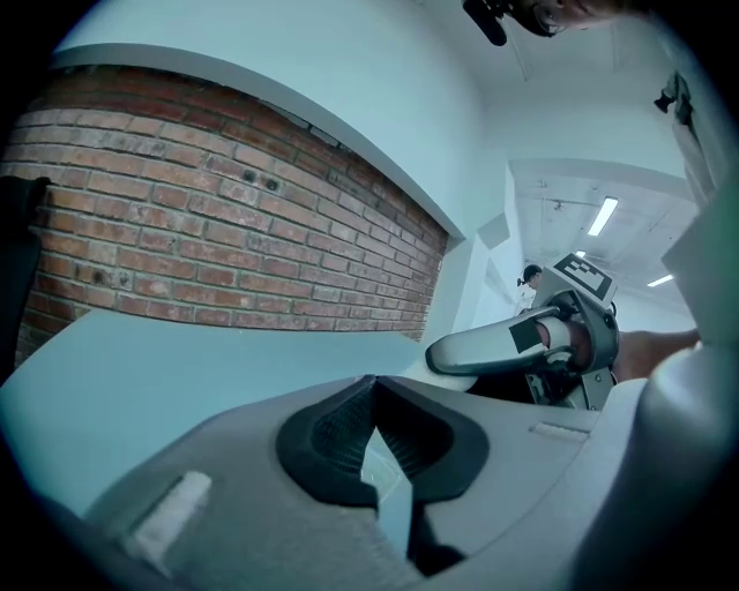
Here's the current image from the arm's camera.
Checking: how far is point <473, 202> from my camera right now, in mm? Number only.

973

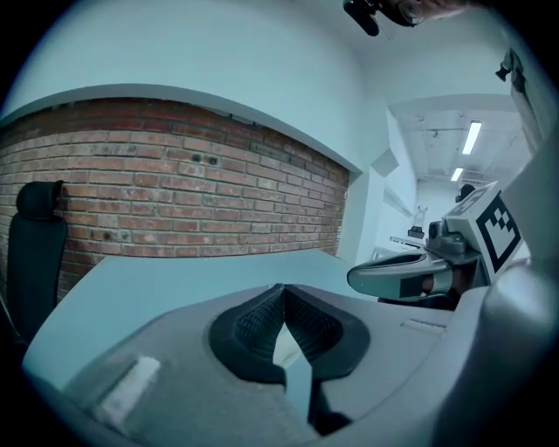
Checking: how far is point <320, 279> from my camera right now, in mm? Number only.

520

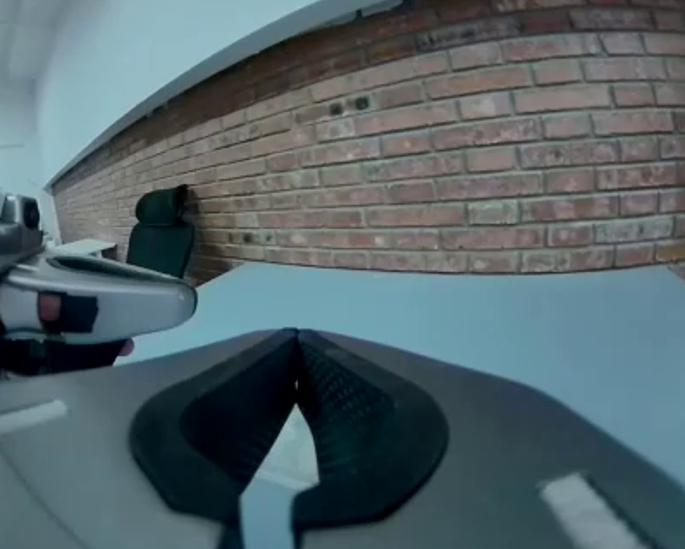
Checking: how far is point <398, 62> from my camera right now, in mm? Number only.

468

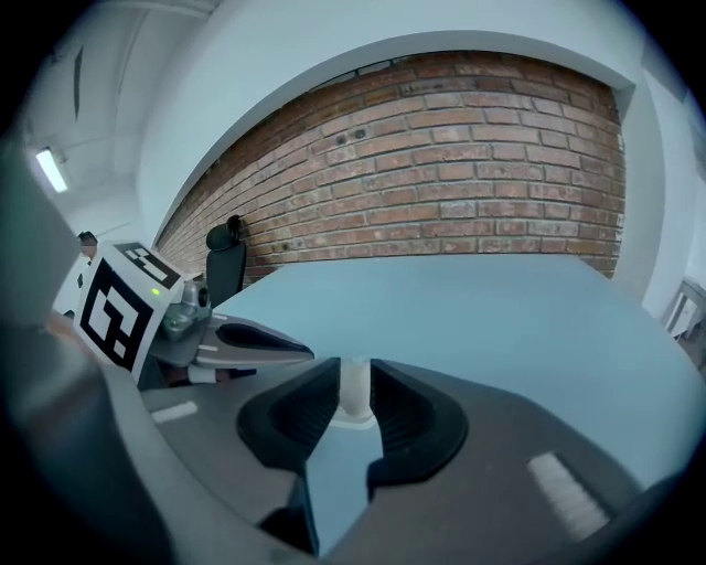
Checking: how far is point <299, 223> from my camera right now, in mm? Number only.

671

